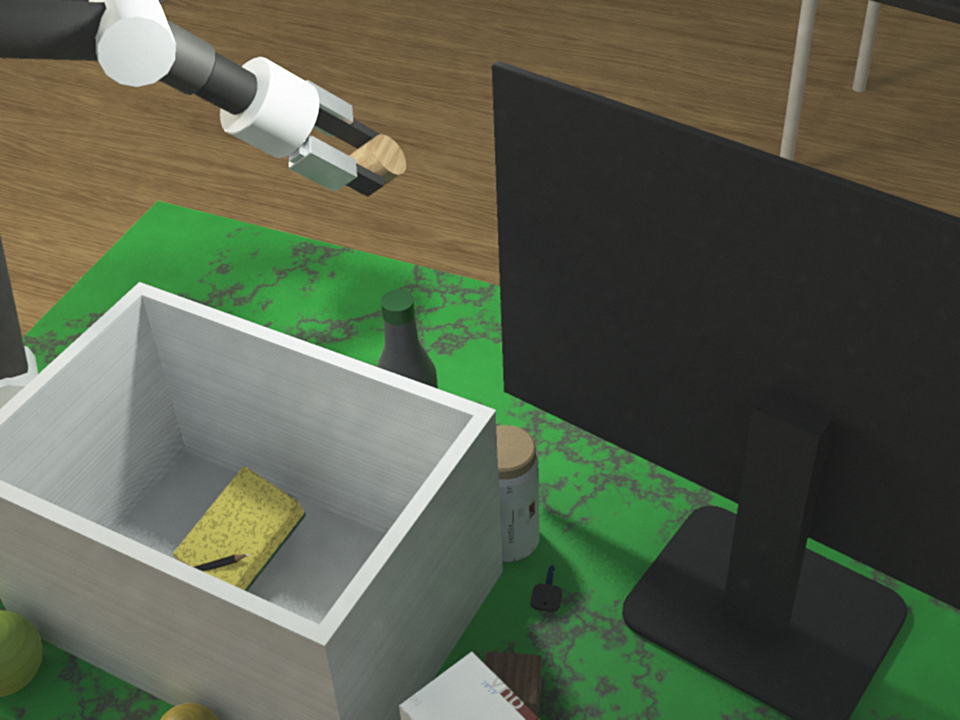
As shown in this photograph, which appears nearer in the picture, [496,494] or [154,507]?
[496,494]

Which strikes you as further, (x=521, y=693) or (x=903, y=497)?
(x=521, y=693)

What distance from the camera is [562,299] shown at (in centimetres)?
109.6

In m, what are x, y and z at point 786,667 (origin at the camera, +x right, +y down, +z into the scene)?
(0.268, 0.269, 1.140)

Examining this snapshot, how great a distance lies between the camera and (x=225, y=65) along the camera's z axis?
3.765ft

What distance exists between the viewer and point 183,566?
982 mm

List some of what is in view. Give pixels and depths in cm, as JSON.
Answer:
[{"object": "key", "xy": [546, 594], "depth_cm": 121.4}, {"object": "sponge", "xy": [242, 529], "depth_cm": 119.6}]

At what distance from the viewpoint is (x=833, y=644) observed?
1155mm

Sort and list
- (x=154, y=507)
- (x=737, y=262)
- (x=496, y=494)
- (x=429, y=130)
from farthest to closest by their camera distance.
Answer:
(x=429, y=130), (x=154, y=507), (x=496, y=494), (x=737, y=262)

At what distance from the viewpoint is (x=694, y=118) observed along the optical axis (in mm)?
2863

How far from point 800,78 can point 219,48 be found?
141.9cm

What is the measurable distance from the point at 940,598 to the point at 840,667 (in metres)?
0.140

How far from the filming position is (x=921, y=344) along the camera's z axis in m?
0.897

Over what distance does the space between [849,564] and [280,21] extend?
7.941ft

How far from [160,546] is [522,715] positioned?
0.499 meters

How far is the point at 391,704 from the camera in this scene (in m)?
1.082

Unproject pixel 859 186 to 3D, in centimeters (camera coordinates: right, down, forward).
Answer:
(24.9, -11.4, 85.5)

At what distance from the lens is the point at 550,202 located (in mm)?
1035
